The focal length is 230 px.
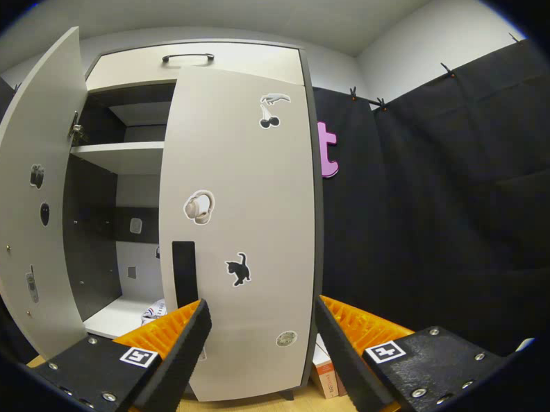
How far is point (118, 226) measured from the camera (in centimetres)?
54.9

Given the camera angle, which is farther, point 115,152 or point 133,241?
point 133,241

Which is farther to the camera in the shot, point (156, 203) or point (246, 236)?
point (156, 203)

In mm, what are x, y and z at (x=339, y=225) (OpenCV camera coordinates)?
(269, 95, 895)

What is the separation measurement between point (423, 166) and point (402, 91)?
101.6cm

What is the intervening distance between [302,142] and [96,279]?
0.604 metres

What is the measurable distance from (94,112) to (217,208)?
0.449 meters

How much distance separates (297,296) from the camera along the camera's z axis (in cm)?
32.7

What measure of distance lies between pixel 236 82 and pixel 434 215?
3.015ft

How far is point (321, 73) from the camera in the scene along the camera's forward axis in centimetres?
161.1

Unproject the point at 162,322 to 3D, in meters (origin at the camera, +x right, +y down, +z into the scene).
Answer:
(-0.063, 0.078, 0.099)

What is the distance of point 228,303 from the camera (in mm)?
289

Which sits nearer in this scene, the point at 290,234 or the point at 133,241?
the point at 290,234

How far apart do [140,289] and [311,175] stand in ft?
2.040

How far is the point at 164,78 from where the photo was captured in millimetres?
353

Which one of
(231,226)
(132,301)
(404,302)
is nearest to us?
(231,226)

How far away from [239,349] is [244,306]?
0.099 meters

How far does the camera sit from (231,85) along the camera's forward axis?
326 mm

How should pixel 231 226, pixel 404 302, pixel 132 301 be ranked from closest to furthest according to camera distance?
pixel 231 226, pixel 132 301, pixel 404 302

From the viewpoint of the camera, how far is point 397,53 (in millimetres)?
1251

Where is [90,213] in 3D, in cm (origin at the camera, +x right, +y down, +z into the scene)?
(-45.3, 2.9, 40.7)

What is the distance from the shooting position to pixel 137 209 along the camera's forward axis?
1.878 feet

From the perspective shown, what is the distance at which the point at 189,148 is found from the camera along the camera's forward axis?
293mm
